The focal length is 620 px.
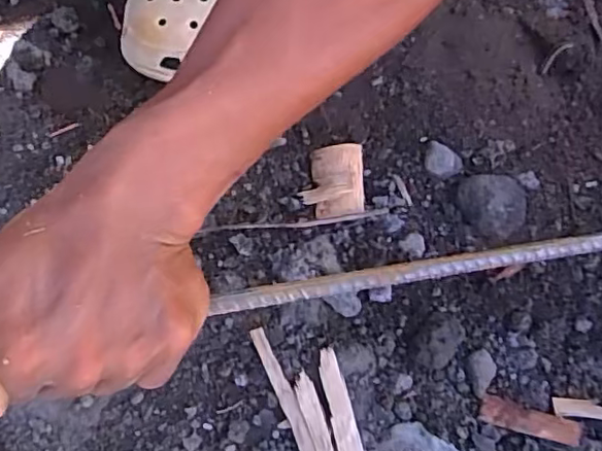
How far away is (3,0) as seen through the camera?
50.4cm

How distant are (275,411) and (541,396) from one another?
0.524 ft

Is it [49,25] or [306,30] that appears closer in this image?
[306,30]

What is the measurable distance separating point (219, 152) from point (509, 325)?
0.23 meters

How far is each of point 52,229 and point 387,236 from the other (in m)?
0.22

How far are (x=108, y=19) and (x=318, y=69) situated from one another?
0.29 meters

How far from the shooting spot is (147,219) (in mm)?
273

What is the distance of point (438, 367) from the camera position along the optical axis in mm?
385

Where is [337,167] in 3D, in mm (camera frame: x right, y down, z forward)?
(24, -39, 428)

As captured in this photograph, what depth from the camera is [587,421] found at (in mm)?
369

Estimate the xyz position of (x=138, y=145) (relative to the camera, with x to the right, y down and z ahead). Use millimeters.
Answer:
(-71, -35, 265)

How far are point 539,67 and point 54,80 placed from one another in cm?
35.4

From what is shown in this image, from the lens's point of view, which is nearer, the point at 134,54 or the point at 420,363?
the point at 420,363

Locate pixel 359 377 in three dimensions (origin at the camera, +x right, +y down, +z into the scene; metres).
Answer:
(0.035, 0.094, 0.378)

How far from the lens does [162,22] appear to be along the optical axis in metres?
0.43

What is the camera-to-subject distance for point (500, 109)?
1.446ft

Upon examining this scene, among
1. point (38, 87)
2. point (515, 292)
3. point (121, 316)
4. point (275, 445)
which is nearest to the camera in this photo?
point (121, 316)

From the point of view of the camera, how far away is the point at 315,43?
26.1cm

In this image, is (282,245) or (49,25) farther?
(49,25)

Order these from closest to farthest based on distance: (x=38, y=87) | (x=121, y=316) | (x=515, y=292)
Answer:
(x=121, y=316)
(x=515, y=292)
(x=38, y=87)

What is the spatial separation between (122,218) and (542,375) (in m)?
0.27

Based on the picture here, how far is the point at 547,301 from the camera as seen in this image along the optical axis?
400 mm

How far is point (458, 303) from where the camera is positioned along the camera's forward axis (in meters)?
0.40
